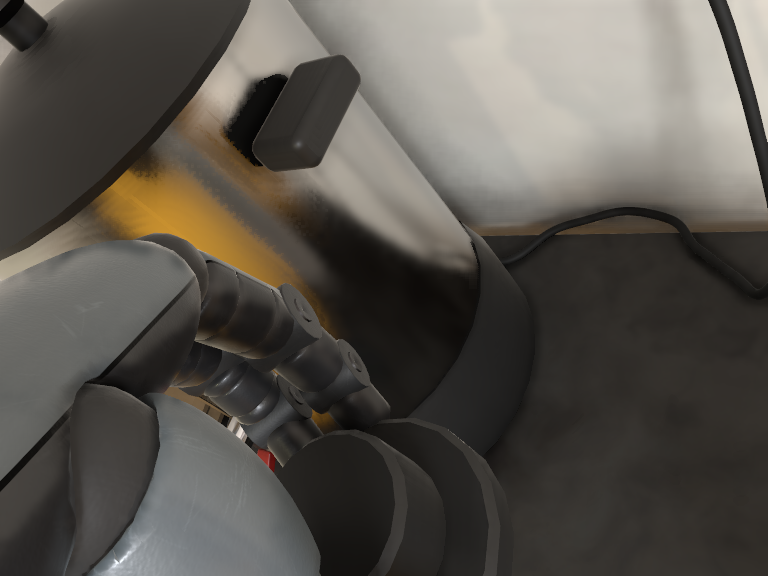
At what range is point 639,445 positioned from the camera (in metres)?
0.389

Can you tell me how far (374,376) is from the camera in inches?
14.38

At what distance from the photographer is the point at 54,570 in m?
0.069

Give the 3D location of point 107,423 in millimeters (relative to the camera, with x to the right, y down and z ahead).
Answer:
(-33, 16, 81)

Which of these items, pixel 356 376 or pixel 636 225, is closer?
pixel 356 376

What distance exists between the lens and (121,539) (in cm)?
7.8

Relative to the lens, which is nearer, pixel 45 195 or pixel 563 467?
pixel 45 195

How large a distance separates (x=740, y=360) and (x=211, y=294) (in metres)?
0.342

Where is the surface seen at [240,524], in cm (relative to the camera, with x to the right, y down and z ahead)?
(-1.8, 3.0, 8.5)

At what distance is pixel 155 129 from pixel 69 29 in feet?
0.254

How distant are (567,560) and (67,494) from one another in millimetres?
357

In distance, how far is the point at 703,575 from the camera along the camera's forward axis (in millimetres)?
337

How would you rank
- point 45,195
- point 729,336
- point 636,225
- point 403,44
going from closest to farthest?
point 45,195
point 729,336
point 403,44
point 636,225

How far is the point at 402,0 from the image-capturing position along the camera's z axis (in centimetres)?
39.1

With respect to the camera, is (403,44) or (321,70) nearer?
(321,70)

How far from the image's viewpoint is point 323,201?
0.307 meters

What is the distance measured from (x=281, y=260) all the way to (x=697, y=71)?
0.792ft

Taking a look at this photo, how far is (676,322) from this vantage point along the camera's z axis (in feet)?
1.367

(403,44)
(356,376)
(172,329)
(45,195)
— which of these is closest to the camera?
(172,329)

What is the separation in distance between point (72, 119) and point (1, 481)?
220 mm

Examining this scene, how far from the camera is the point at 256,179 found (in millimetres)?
281

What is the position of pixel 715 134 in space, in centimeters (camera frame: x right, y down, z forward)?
(19.1, -8.9, 39.3)

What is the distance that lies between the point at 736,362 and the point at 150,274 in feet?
1.195
